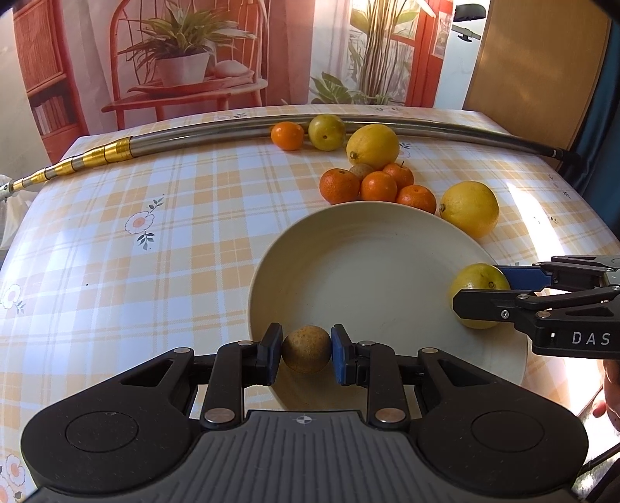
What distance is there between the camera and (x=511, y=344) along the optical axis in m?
0.16

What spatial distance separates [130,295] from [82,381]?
3.12 inches

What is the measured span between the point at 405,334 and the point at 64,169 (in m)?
0.46

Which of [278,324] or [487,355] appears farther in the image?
[487,355]

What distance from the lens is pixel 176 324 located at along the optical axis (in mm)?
184

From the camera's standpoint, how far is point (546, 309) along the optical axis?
108mm

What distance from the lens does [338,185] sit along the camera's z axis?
0.25 m

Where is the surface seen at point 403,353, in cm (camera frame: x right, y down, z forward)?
(6.5, 6.1, 17.7)

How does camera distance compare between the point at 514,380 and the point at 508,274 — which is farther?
the point at 508,274

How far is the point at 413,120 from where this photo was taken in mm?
372

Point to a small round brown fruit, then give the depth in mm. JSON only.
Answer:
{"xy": [306, 349], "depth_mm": 131}

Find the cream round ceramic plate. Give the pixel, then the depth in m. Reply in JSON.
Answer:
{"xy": [372, 271], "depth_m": 0.217}

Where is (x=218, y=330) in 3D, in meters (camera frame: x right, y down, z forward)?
(-0.057, 0.046, 0.184)

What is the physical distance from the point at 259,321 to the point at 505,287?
163 mm

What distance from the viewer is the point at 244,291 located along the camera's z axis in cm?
20.5

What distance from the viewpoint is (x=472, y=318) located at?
6.04 inches

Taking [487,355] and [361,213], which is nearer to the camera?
[487,355]

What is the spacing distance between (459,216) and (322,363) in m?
0.18

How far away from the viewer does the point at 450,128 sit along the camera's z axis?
38.4 centimetres
